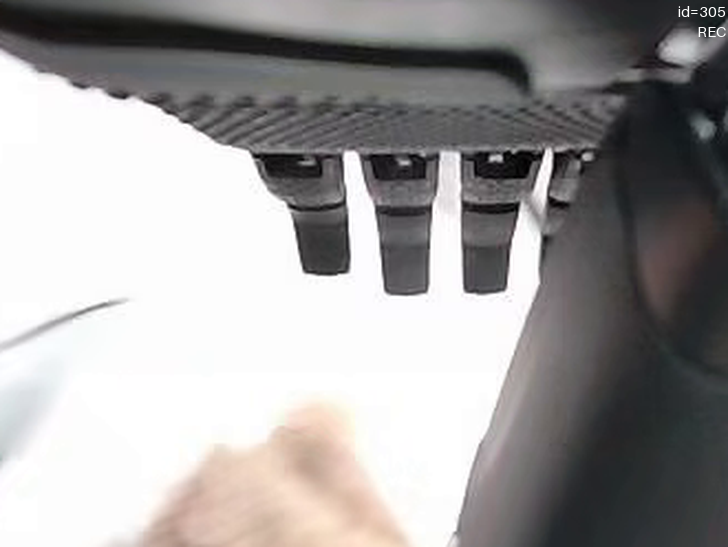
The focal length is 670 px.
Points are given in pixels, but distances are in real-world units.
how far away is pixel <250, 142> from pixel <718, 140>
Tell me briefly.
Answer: Roughly 2.3 inches in a straight line.
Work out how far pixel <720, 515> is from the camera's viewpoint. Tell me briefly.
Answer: About 2.3 inches from the camera.
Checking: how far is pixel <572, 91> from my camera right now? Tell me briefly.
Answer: 2.5 inches or so.
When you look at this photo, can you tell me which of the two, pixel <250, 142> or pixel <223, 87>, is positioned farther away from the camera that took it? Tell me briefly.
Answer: Pixel <250, 142> is further.
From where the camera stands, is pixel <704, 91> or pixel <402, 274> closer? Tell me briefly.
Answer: Pixel <704, 91> is nearer.
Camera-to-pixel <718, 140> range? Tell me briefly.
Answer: Pixel <718, 140> sits about 2.1 inches away.
